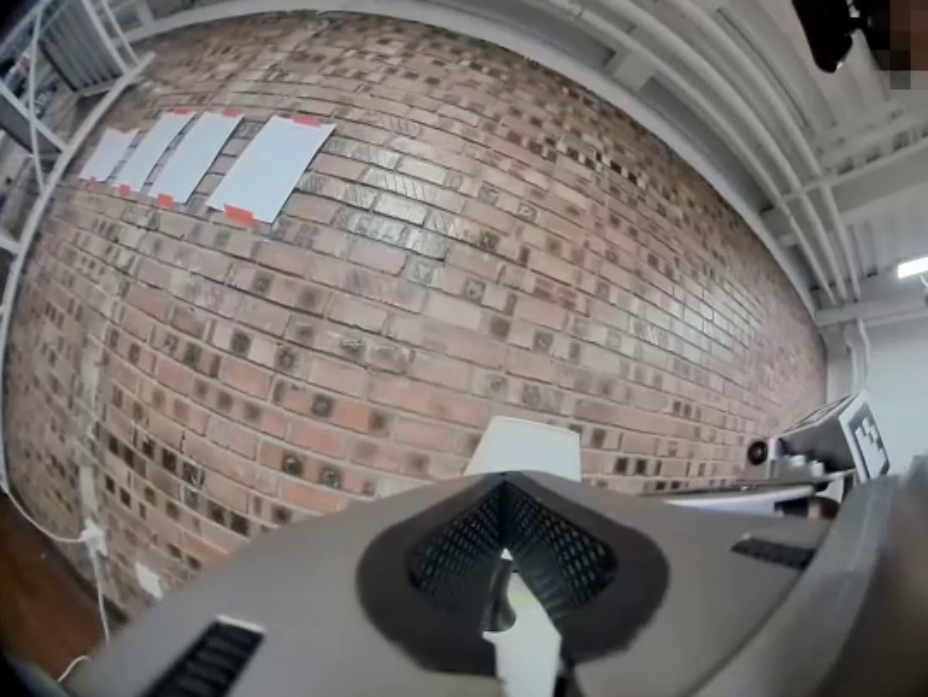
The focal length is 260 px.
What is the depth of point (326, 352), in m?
0.424
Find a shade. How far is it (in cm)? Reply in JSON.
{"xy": [526, 447], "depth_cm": 33.6}
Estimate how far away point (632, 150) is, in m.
0.762
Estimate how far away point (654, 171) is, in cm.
78.3
